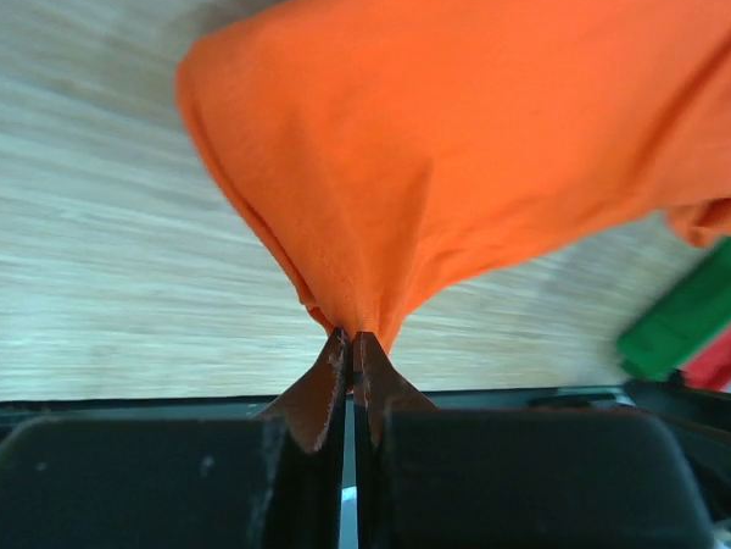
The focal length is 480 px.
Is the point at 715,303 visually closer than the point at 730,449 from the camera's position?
No

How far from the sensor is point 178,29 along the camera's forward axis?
0.507 ft

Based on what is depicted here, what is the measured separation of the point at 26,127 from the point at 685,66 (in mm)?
337

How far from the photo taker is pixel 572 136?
0.897 ft

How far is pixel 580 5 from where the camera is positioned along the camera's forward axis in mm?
217

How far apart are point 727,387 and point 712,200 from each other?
37.1cm

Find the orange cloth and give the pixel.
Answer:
[461,154]

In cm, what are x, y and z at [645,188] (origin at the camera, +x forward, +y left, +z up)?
(31.9, -18.7, 5.8)

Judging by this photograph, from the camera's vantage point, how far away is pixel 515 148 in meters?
0.258

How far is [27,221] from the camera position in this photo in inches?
6.56

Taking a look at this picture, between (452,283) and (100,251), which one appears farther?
(452,283)

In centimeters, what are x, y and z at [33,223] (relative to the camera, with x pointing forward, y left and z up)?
(16.8, 11.8, 1.8)

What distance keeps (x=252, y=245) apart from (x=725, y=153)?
32.7 centimetres

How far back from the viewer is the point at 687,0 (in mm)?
253

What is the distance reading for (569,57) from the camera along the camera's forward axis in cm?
23.5

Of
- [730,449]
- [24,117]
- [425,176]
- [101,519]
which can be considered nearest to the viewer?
[101,519]

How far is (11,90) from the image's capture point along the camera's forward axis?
14.3cm
